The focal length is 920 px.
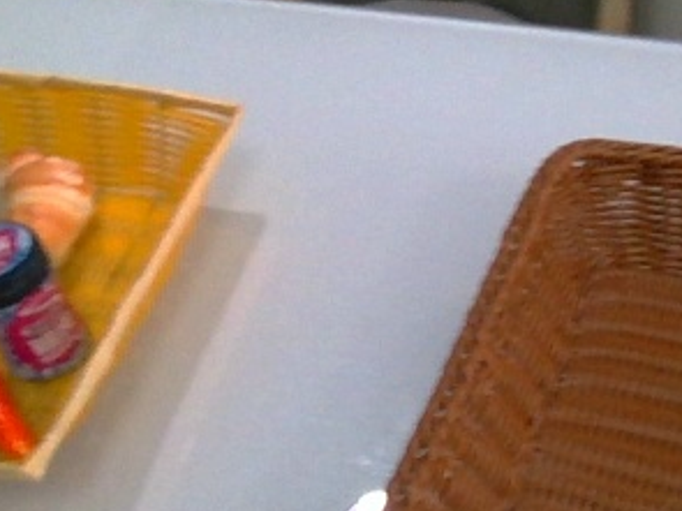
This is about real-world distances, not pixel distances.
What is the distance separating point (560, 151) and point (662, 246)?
0.08 metres

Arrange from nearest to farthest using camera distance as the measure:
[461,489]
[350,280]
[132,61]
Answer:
[461,489]
[350,280]
[132,61]

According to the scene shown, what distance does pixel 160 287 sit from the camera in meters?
0.55

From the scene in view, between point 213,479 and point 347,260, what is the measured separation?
0.17 meters

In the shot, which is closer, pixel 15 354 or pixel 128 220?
pixel 15 354

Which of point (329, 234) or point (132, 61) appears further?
point (132, 61)

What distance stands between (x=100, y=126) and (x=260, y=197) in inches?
4.42

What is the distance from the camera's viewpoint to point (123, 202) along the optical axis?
635 millimetres

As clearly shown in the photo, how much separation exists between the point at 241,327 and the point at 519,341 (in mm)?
167

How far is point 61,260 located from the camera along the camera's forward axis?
0.58m

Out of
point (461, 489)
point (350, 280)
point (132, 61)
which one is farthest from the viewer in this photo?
point (132, 61)

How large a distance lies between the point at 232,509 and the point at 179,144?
261 millimetres

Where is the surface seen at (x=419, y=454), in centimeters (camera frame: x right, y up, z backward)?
(3.3, -8.3, -37.7)

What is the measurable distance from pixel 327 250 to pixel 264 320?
6.8 centimetres

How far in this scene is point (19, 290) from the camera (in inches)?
18.41

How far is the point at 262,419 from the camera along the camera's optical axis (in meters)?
0.48

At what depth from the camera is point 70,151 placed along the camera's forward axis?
0.64 meters

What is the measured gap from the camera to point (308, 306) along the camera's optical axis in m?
0.54

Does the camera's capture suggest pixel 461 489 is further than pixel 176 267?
No

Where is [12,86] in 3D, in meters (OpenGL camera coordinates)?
(-0.212, 0.108, -0.623)

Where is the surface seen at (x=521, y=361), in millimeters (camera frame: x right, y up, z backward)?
(91, -54, -458)

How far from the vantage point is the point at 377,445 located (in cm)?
46.3

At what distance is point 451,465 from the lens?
0.39m
